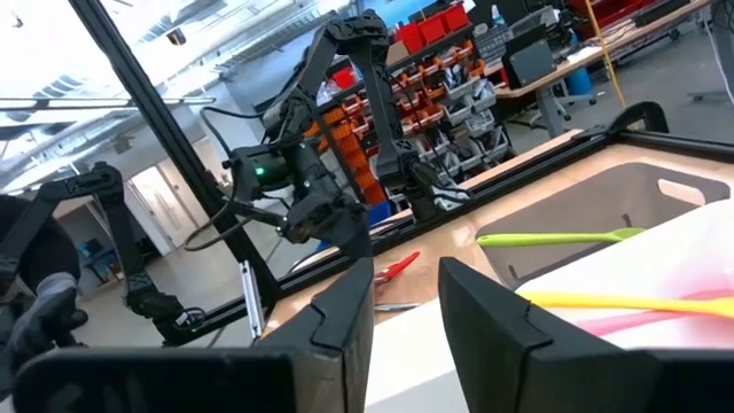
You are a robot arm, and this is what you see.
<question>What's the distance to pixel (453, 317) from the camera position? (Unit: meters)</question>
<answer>0.090 meters from the camera.</answer>
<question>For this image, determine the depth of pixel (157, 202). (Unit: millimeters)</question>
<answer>Its depth is about 4772 millimeters.</answer>
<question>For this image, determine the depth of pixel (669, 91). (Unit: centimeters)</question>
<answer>295.7 centimeters from the camera.</answer>
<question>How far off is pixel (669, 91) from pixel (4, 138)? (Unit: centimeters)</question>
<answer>About 668.1 centimeters apart.</answer>
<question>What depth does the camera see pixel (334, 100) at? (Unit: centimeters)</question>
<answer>240.6 centimeters.</answer>
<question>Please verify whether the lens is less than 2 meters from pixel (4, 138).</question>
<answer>No</answer>
